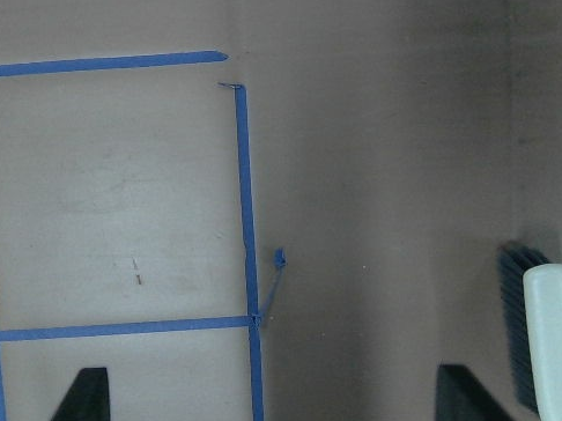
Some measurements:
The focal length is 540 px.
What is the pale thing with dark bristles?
It looks like a brush.
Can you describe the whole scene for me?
The view looks down on a plain grey-beige surface marked with strips of blue tape. Something pale with dark bristles lies at the right edge, and two dark gripper fingertips show at the bottom. The surface also has a few small dark marks on it.
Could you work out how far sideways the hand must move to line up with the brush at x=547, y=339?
right: 0.236 m
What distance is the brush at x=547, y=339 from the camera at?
approx. 0.430 m
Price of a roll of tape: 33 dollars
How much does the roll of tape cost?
The roll of tape costs 33 dollars.
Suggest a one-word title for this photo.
Tape
